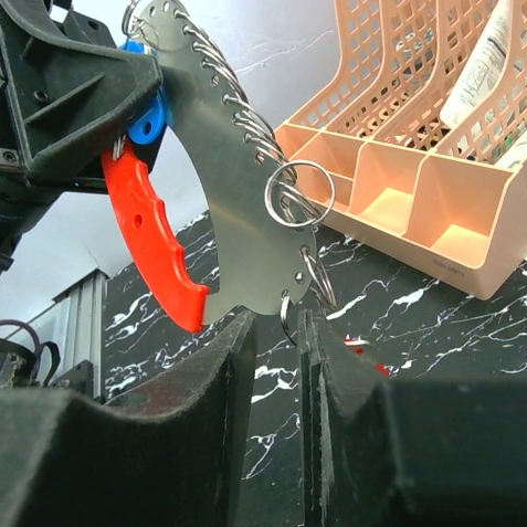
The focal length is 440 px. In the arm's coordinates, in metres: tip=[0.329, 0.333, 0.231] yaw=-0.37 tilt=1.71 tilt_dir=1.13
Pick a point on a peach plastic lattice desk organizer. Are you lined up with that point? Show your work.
Peach plastic lattice desk organizer: at (462, 220)
Where the gripper would land if it went straight down: (430, 514)
Gap right in the picture ~ 0.094 m
Gap up in the picture ~ 0.235 m
Picture right, in the arm's axes = (cos(yaw), sin(yaw)) = (cos(-0.37), sin(-0.37)) = (0.932, -0.362)
Picture up, in the arm's axes = (-sin(yaw), cos(yaw)) = (0.362, 0.932)
Move = gap right * picture right + gap up * picture up = 0.094 * (0.932, -0.362) + 0.235 * (0.362, 0.932) = (0.173, 0.185) m
New position = tip + move = (0.329, 0.333) + (0.173, 0.185) = (0.502, 0.518) m
Length of the move = sqrt(0.173**2 + 0.185**2) = 0.253 m
Lined up (within 0.02 m)? 0.253 >= 0.02, so no
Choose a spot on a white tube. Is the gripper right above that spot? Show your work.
White tube: at (484, 66)
Where the gripper would land if it went straight down: (430, 514)
Gap right in the picture ~ 0.175 m
Gap up in the picture ~ 0.375 m
Picture right, in the arm's axes = (cos(yaw), sin(yaw)) = (cos(-0.37), sin(-0.37)) = (0.932, -0.362)
Picture up, in the arm's axes = (-sin(yaw), cos(yaw)) = (0.362, 0.932)
Move = gap right * picture right + gap up * picture up = 0.175 * (0.932, -0.362) + 0.375 * (0.362, 0.932) = (0.299, 0.286) m
New position = tip + move = (0.329, 0.333) + (0.299, 0.286) = (0.628, 0.619) m
Length of the move = sqrt(0.299**2 + 0.286**2) = 0.414 m
Lined up (within 0.02 m)? 0.414 >= 0.02, so no
